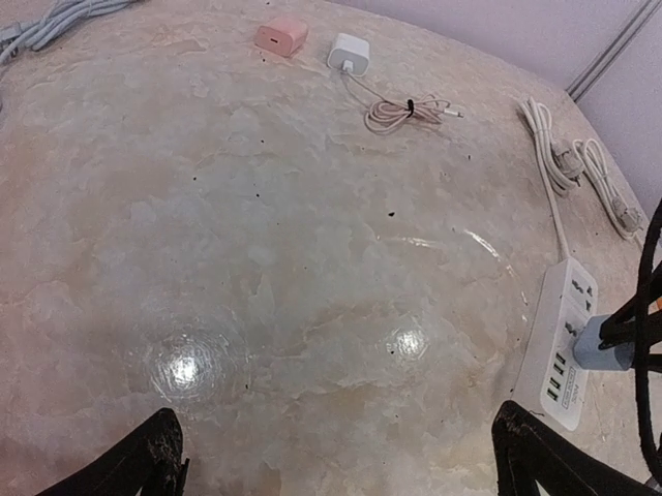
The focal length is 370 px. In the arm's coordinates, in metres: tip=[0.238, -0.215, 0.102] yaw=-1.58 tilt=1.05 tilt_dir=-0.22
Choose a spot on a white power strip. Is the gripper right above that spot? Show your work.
White power strip: at (550, 388)
Going straight down, the gripper lands at: (273, 439)
Offset right in the picture ≈ 0.182 m
Offset up in the picture ≈ 0.020 m
Picture right, in the arm's axes = (cos(yaw), sin(yaw)) = (cos(-1.58), sin(-1.58)) = (-0.009, -1.000)
Picture up, in the arm's axes = (-sin(yaw), cos(yaw)) = (1.000, -0.009)
Move = offset right * picture right + offset up * picture up = 0.182 * (-0.009, -1.000) + 0.020 * (1.000, -0.009) = (0.018, -0.182) m
Goal = tip + move = (0.238, -0.215) + (0.018, -0.182) = (0.256, -0.397) m
Length of the move = sqrt(0.018^2 + (-0.182)^2) = 0.183 m
Lined up (within 0.02 m)? 0.183 >= 0.02, so no
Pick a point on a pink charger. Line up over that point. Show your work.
Pink charger: at (283, 35)
Going straight down, the gripper lands at: (273, 439)
Offset right in the picture ≈ -0.023 m, ignoring height (the point only appears right of the landing spot because of the viewpoint)
Offset up in the picture ≈ 0.346 m
Picture right, in the arm's axes = (cos(yaw), sin(yaw)) = (cos(-1.58), sin(-1.58)) = (-0.009, -1.000)
Picture up, in the arm's axes = (-sin(yaw), cos(yaw)) = (1.000, -0.009)
Move = offset right * picture right + offset up * picture up = -0.023 * (-0.009, -1.000) + 0.346 * (1.000, -0.009) = (0.346, 0.020) m
Goal = tip + move = (0.238, -0.215) + (0.346, 0.020) = (0.584, -0.195) m
Length of the move = sqrt(0.346^2 + 0.020^2) = 0.347 m
Lined up before the move (within 0.02 m)? 0.347 >= 0.02, so no
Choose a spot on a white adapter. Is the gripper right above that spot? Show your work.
White adapter: at (350, 51)
Going straight down, the gripper lands at: (273, 439)
Offset right in the picture ≈ 0.046 m
Offset up in the picture ≈ 0.344 m
Picture right, in the arm's axes = (cos(yaw), sin(yaw)) = (cos(-1.58), sin(-1.58)) = (-0.009, -1.000)
Picture up, in the arm's axes = (-sin(yaw), cos(yaw)) = (1.000, -0.009)
Move = offset right * picture right + offset up * picture up = 0.046 * (-0.009, -1.000) + 0.344 * (1.000, -0.009) = (0.344, -0.049) m
Goal = tip + move = (0.238, -0.215) + (0.344, -0.049) = (0.582, -0.264) m
Length of the move = sqrt(0.344^2 + (-0.049)^2) = 0.347 m
Lined up (within 0.02 m)? 0.347 >= 0.02, so no
